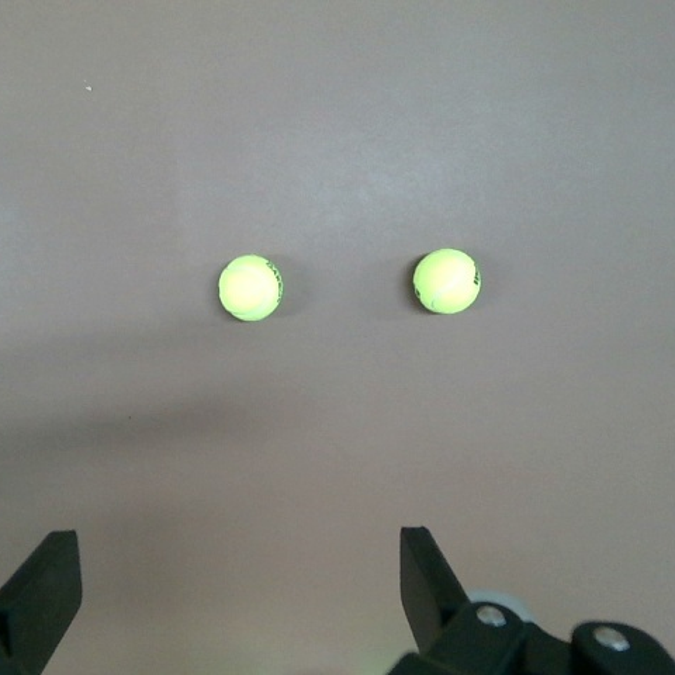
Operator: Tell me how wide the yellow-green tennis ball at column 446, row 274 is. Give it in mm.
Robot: I'd put it at 66 mm.
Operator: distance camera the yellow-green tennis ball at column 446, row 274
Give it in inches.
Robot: Somewhere near 21.5 in.
